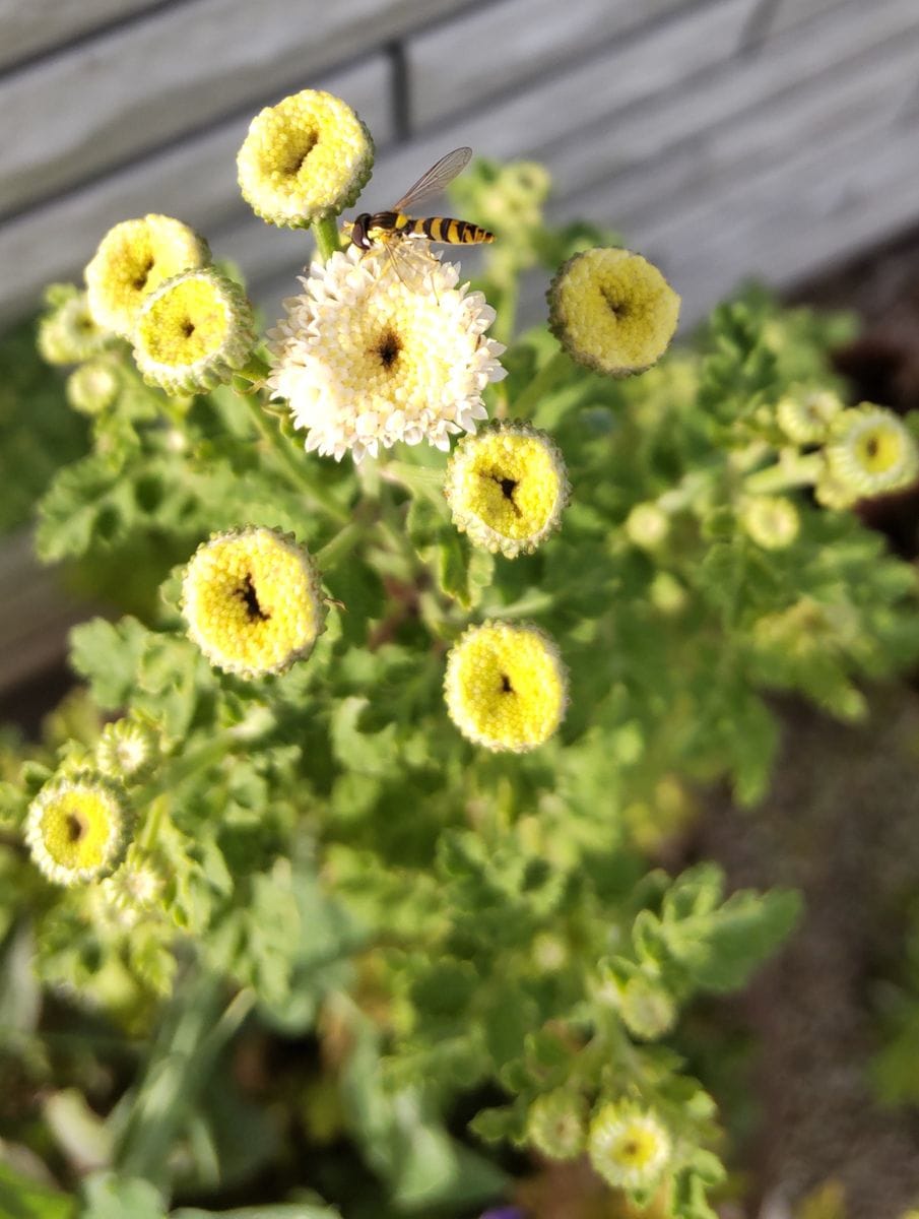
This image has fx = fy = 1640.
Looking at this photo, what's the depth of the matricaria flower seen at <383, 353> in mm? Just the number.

108

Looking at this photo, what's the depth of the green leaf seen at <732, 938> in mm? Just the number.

131

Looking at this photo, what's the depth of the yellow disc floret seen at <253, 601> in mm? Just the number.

107

